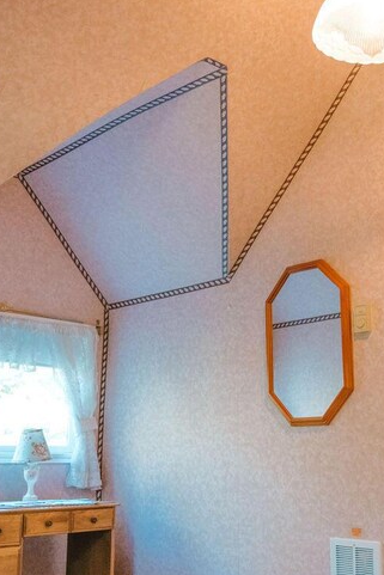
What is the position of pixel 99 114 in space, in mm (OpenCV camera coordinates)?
(-393, -748, 3211)

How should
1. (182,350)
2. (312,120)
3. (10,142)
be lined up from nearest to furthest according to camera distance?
1. (10,142)
2. (312,120)
3. (182,350)

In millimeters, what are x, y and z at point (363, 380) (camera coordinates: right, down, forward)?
(803, 438, 3404)

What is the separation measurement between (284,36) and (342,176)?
29.5 inches

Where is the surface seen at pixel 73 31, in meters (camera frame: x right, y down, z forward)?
(-0.45, -0.99, 2.88)

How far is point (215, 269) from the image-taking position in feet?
13.9

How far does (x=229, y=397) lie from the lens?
13.4 ft

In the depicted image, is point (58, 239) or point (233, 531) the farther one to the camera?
point (58, 239)

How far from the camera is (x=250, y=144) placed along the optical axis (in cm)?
373

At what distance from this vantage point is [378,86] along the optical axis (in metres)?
3.52

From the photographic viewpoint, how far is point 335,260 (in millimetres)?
3629

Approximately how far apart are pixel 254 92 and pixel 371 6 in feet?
4.32

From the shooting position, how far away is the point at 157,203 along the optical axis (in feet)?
13.8

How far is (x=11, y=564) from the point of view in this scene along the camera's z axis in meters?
3.81

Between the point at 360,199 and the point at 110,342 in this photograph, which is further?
the point at 110,342

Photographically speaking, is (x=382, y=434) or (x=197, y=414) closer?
(x=382, y=434)

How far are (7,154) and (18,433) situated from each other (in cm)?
204

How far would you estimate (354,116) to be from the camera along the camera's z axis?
3.63m

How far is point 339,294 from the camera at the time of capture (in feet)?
11.6

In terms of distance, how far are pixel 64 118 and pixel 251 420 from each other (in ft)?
6.02

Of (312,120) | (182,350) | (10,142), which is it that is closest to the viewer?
(10,142)

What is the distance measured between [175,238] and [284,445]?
4.45ft

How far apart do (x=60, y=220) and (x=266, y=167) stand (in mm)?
1608
